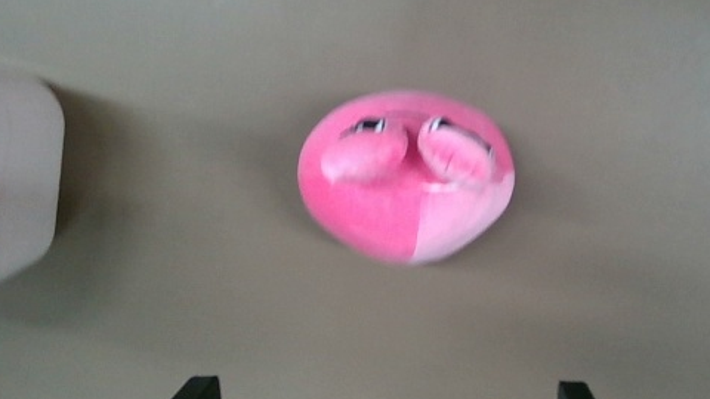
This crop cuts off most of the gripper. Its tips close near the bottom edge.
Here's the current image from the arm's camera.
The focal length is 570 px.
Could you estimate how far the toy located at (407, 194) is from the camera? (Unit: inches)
16.4 inches
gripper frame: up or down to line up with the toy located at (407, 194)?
up
